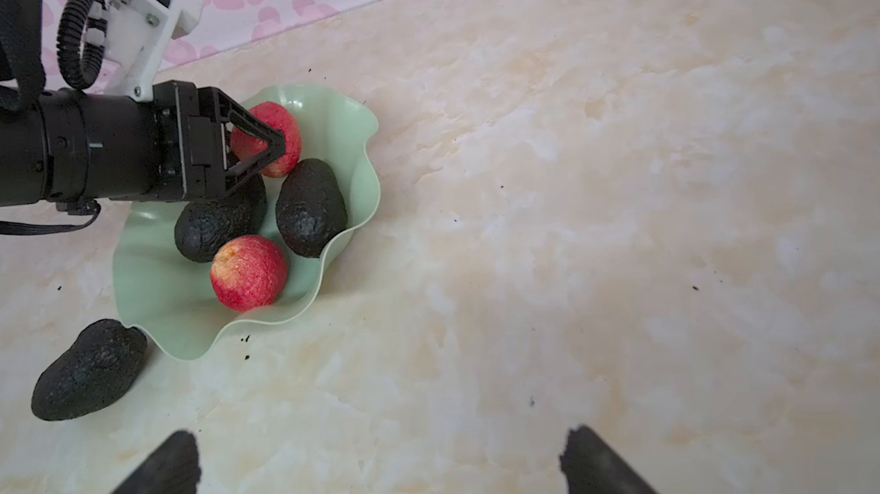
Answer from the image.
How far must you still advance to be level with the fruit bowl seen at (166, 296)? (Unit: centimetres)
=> Something like 20.7 cm.
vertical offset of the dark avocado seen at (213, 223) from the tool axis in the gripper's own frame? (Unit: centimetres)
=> Move the gripper 8.2 cm down.
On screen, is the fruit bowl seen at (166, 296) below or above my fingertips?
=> The fruit bowl seen at (166, 296) appears above the fingertips in the photo.
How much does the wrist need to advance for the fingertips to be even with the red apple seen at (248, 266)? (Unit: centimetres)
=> About 19.9 cm along the axis.
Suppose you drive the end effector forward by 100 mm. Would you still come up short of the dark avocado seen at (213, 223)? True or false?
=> true
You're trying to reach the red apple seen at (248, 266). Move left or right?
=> Left, that's it.
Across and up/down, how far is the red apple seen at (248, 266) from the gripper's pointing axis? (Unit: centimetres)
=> In the tool frame, pointing the fingers straight at the red apple seen at (248, 266) calls for a shift of 8.9 cm left and 9.0 cm down.
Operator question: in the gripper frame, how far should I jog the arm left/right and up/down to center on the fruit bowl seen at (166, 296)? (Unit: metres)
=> The gripper should go 0.156 m left and 0.120 m down.
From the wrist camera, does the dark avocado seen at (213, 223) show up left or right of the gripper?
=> I'd say left.
